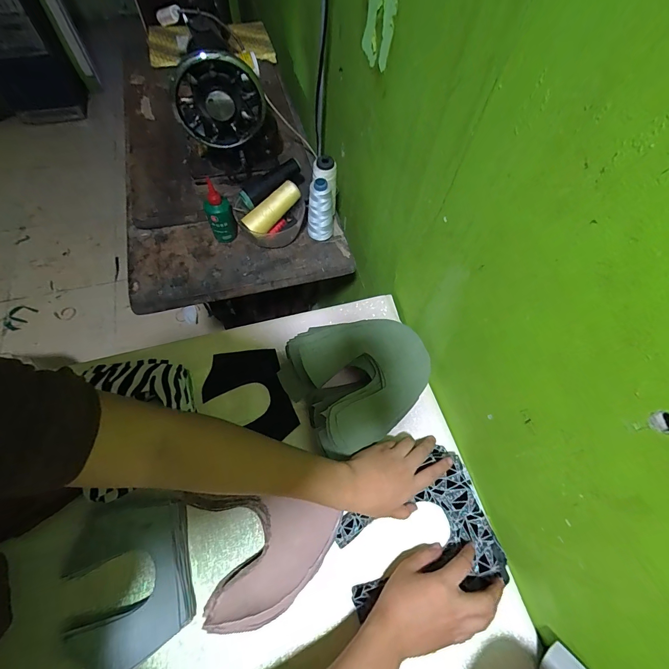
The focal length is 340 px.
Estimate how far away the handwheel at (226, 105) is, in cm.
53.7
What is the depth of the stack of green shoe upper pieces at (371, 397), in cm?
48.3
